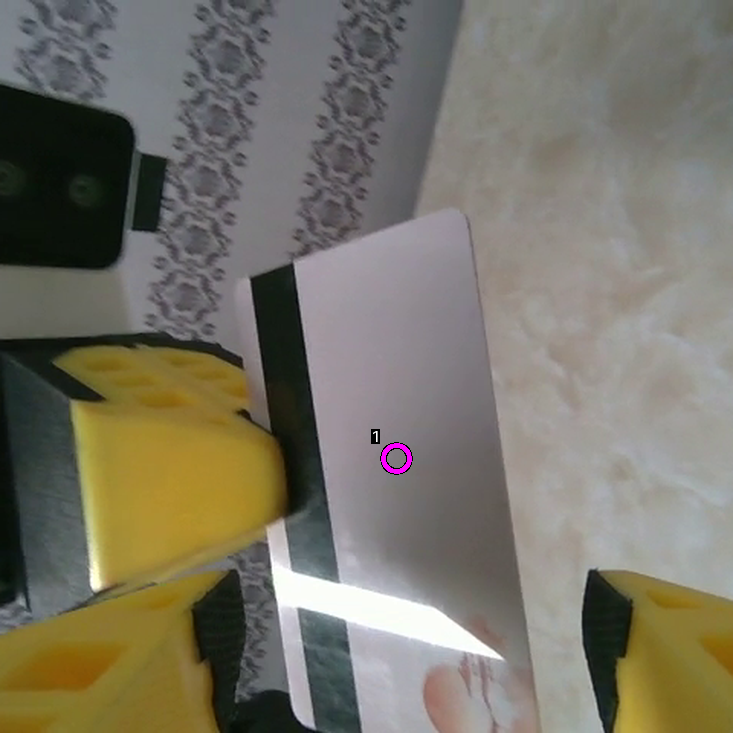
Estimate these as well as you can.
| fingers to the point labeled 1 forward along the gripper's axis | 10 millimetres. |
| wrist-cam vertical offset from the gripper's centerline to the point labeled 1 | Up by 20 millimetres. |
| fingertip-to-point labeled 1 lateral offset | Left by 3 millimetres. |
